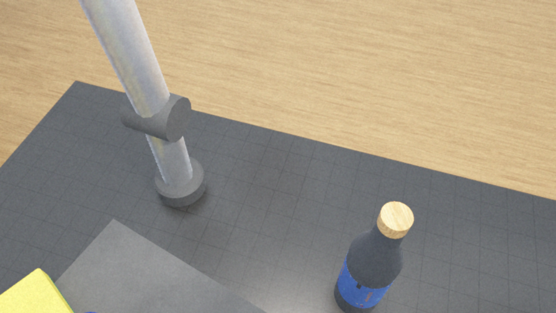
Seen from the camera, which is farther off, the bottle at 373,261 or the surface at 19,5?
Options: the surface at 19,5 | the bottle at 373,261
the surface at 19,5
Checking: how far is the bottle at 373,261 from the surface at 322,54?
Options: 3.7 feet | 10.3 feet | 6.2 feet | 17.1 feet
6.2 feet
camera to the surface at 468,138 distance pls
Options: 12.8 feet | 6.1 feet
6.1 feet
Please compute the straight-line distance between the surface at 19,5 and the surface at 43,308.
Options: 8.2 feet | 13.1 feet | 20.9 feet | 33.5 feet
8.2 feet
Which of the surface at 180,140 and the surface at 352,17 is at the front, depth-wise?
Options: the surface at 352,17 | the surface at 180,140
the surface at 180,140
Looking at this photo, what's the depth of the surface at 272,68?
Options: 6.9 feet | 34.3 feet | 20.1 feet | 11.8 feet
6.9 feet
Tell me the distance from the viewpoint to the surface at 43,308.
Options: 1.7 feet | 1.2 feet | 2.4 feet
1.7 feet
